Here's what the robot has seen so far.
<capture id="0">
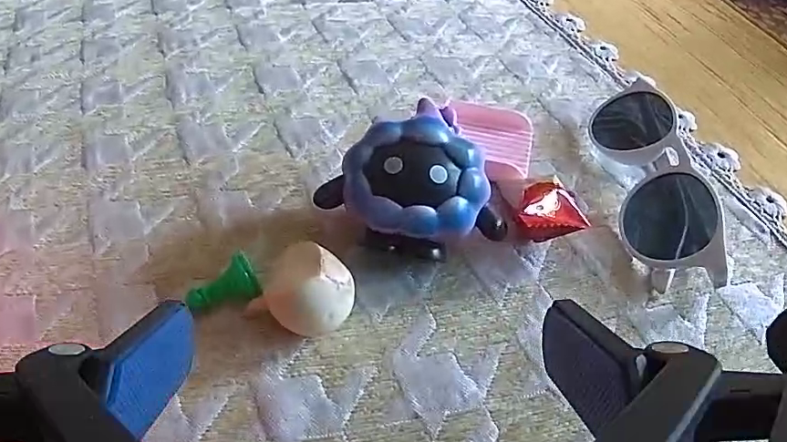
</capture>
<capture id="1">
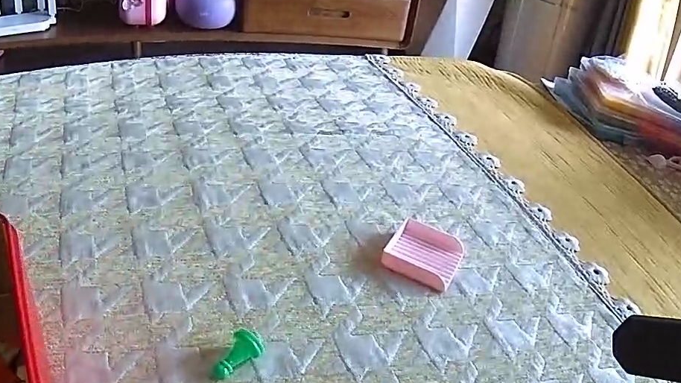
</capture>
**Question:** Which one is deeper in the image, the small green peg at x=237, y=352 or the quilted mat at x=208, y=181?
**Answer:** the quilted mat

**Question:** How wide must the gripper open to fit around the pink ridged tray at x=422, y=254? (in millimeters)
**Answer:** 46 mm

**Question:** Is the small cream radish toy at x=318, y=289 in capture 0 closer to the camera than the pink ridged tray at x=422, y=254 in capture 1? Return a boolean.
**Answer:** true

